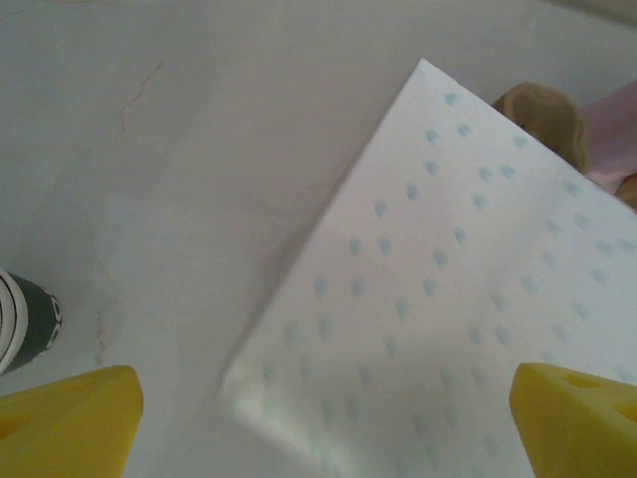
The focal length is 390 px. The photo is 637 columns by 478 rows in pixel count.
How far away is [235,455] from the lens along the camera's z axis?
1.113 feet

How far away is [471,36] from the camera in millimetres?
499

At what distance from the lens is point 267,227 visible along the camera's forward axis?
0.385m

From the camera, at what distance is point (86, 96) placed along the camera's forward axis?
1.196 ft

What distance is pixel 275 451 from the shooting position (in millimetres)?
348

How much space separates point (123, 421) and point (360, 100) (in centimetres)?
41.3

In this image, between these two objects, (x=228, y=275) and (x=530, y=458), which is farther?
(x=228, y=275)

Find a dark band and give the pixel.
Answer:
(40, 321)

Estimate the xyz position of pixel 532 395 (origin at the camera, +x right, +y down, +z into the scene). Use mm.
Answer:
(47, 34, 85)

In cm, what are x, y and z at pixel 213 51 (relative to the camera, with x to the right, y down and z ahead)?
(-11.0, -19.5, 40.5)

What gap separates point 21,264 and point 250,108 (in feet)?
0.822

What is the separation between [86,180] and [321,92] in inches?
9.91

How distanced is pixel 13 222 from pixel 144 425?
20.6cm

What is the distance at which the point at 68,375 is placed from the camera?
12.56 inches

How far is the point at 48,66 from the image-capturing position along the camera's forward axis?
0.361 metres

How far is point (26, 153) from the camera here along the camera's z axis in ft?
1.123

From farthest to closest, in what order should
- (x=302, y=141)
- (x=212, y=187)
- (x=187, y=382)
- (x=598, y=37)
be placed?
1. (x=598, y=37)
2. (x=302, y=141)
3. (x=212, y=187)
4. (x=187, y=382)

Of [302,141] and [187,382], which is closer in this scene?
[187,382]
